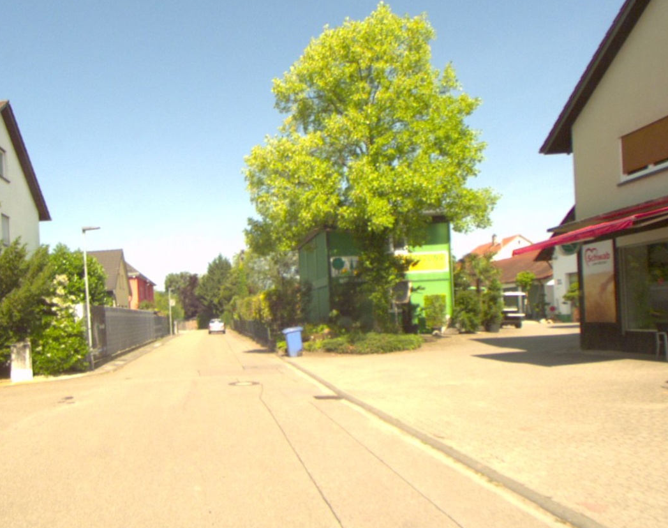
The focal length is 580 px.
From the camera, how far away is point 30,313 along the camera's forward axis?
52.6ft

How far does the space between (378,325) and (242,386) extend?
8.96m

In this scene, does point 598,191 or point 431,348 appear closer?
point 598,191

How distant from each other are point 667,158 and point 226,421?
41.6 ft

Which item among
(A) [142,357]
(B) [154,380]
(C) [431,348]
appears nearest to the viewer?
(B) [154,380]

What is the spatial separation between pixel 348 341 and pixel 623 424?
592 inches

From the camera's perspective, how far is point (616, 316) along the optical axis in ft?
57.6

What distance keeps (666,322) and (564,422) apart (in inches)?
354

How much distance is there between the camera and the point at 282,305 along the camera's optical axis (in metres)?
28.6

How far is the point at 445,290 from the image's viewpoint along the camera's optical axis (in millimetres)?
29876

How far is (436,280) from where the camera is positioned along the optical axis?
2981 centimetres

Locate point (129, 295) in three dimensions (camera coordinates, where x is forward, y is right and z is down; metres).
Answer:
(48.11, -17.99, 2.65)

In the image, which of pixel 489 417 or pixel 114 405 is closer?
pixel 489 417

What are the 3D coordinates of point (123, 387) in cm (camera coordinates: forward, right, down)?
(1415, -554, 321)

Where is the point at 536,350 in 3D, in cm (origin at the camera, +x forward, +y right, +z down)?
(2297, 706, 329)

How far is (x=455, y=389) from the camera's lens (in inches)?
524

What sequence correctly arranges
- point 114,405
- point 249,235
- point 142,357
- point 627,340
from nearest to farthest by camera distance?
point 114,405
point 627,340
point 249,235
point 142,357

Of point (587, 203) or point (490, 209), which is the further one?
point (490, 209)

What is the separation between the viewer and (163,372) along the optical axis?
17.7 meters

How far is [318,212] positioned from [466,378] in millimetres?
7436

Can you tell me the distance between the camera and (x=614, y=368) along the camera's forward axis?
15622 mm

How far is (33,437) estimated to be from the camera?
8133mm

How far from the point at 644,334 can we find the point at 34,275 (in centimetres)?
1729
